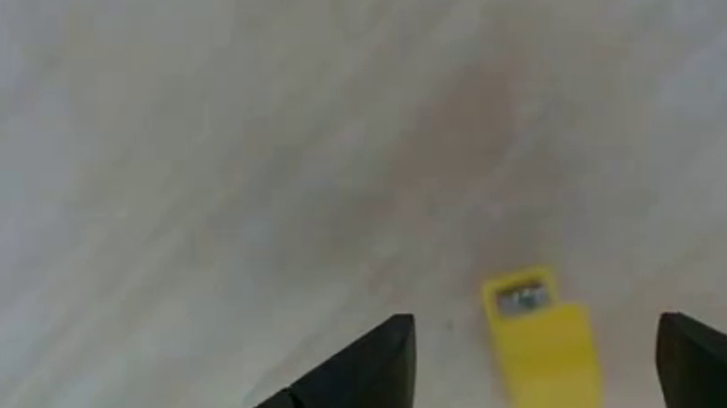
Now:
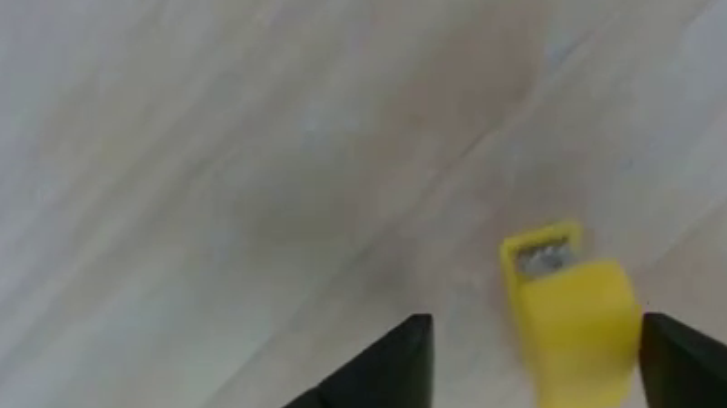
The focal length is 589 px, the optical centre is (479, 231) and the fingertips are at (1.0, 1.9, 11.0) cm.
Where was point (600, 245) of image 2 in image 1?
[571, 289]
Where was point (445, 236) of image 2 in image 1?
[430, 279]
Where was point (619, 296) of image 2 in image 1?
[587, 336]
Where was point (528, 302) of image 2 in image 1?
[507, 338]
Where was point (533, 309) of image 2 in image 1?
[512, 344]
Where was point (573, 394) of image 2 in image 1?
out of view
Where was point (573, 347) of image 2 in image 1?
[549, 379]
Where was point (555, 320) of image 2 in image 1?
[532, 355]
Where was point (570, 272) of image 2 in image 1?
[543, 313]
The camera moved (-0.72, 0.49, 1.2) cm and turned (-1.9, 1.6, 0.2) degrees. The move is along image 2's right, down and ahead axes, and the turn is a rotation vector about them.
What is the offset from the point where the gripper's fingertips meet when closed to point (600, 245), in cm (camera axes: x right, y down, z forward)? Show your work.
Match in image 1: (571, 289)
Lens distortion: small
Without the rotation = (571, 289) rotated by (1.9, -1.6, -0.2) degrees = (554, 269)
Disparity in x = 554 - 600 = -46 px
Pixels from centre = 554 - 479 = 75 px
Depth = (focal length × move right - pixels from centre × move ahead) / disparity = (589 × (-0.72) - 75 × 1.2) / (-46) = (-424.08 - 90) / (-46) = -514.08 / (-46) = 11.2 cm
Right of the camera = (x - centre x) × depth / focal length = (600 - 479) × 11.2 / 589 = 2.3 cm
Down from the camera = (y - centre y) × depth / focal length = (245 - 231) × 11.2 / 589 = 0.3 cm
From the fingertips = (right, down, depth) - fingertips = (2.3, 0.3, 11.2) - (1.0, 1.9, 11.0) = (1.3, -1.6, 0.2) cm
Between the fingers? maybe
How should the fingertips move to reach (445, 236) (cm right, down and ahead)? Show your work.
Match in image 1: (430, 279)
Lens distortion: small
Without the rotation = (430, 279) rotated by (1.9, -1.6, -0.2) degrees = (414, 260)
Disparity in x = 414 - 445 = -31 px
Pixels from centre = 414 - 479 = -65 px
Depth = (focal length × move right - pixels from centre × move ahead) / disparity = (589 × (-0.72) - (-65) × 1.2) / (-31) = (-424.08 - (-78)) / (-31) = -346.08 / (-31) = 11.2 cm
Right of the camera = (x - centre x) × depth / focal length = (445 - 479) × 11.2 / 589 = -0.6 cm
Down from the camera = (y - centre y) × depth / focal length = (236 - 231) × 11.2 / 589 = 0.1 cm
From the fingertips = (right, down, depth) - fingertips = (-0.6, 0.1, 11.2) - (1.0, 1.9, 11.0) = (-1.6, -1.8, 0.2) cm
Between the fingers? maybe
